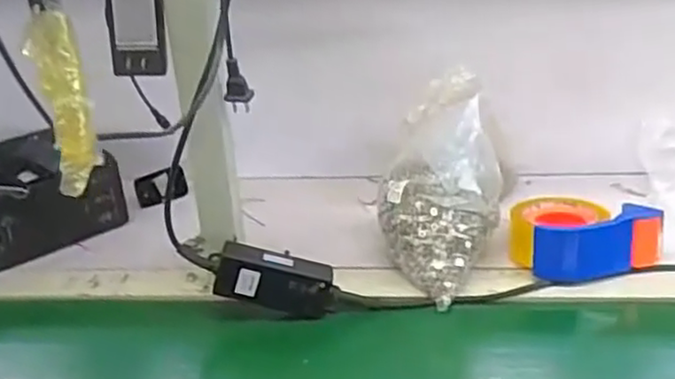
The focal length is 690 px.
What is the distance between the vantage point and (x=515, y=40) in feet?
3.314

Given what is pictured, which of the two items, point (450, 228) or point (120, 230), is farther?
point (120, 230)

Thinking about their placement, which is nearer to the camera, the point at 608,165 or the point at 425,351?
the point at 425,351

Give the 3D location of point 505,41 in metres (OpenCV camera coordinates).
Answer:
(0.244, -0.216, 1.004)

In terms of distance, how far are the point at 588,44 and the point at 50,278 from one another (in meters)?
0.826

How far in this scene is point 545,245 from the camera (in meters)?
0.745

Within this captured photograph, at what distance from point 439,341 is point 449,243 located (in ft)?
0.332

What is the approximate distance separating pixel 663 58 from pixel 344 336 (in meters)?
0.700

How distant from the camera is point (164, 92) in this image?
74.1cm

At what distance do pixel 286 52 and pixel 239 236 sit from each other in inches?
8.66

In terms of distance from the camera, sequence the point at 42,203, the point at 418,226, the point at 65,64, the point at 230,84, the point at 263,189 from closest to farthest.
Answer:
1. the point at 65,64
2. the point at 230,84
3. the point at 418,226
4. the point at 42,203
5. the point at 263,189

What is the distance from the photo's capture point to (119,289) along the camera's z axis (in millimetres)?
776

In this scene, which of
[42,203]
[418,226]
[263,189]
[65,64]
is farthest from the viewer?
[263,189]

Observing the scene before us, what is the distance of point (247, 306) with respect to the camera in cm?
70.7

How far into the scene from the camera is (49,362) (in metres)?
1.066

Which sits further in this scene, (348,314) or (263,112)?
(263,112)

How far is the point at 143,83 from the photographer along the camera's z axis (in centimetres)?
72.1

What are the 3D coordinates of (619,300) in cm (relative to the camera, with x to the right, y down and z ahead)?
(30.3, 12.0, 74.2)

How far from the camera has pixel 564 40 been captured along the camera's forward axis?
1.033m

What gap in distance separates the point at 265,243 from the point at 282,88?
187mm

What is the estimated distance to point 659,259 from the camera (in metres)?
0.746

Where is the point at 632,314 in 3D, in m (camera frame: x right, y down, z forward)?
(0.327, 0.139, 0.763)

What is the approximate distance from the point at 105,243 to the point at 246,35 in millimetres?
324
